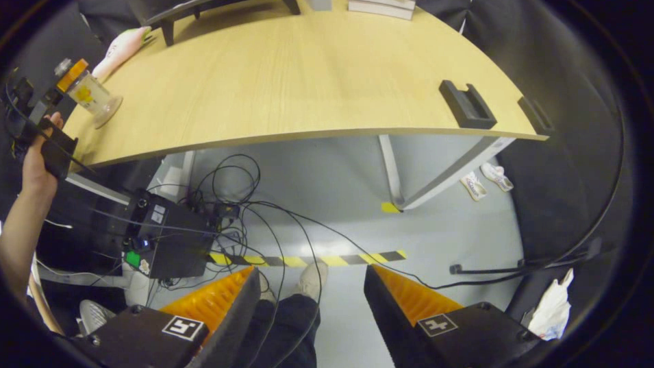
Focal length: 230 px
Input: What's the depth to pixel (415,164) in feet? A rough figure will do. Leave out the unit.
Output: 4
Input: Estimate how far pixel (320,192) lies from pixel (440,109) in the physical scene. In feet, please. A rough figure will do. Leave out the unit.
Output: 3
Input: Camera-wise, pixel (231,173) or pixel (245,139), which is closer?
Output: pixel (245,139)
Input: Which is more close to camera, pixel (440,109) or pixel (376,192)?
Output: pixel (440,109)
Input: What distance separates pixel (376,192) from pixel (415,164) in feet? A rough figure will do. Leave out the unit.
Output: 1
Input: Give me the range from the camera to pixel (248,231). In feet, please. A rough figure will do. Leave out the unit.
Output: 4
